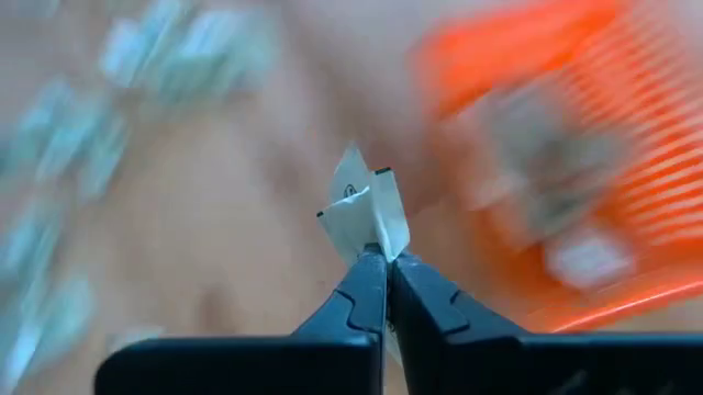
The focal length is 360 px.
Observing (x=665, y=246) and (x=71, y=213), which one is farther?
(x=71, y=213)

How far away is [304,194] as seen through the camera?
227 millimetres

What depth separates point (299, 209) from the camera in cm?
22.5

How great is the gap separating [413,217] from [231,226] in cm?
11.4

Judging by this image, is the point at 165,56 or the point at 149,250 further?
the point at 165,56

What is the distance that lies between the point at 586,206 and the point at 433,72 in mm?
118

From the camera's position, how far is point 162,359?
0.035 m

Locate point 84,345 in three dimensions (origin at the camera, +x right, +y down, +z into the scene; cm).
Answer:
(-16.2, 8.7, 21.0)

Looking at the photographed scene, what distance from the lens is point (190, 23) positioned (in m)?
0.269

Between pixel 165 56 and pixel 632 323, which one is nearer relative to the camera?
pixel 632 323

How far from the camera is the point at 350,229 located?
0.119m

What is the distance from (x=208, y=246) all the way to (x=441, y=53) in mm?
178

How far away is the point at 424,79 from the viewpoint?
24.3cm

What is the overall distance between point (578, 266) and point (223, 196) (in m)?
0.216

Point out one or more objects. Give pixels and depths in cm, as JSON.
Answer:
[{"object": "bin", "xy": [594, 165], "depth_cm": 20.9}]

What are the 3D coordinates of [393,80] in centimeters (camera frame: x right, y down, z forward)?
(2.6, -8.2, 24.5)

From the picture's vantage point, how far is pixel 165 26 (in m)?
0.270

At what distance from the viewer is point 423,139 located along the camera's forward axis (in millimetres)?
231
